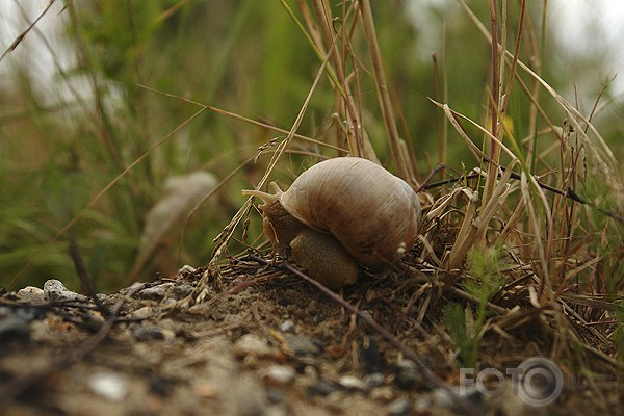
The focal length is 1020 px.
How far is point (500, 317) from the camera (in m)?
0.28
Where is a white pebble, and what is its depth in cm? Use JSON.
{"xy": [109, 386], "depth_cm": 22.8}
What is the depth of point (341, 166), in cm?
29.4
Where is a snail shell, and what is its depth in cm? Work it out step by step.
Location: (341, 217)
Edge pixels: (264, 222), (418, 215)
Size in pixels = √((418 − 264)² + (222 − 215)²) = 154 px
Real size ≈ 4.4 cm
Depth = focal length × real size / size in pixels = 1020 × 4.4 / 154 = 29.1 cm
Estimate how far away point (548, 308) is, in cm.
27.8
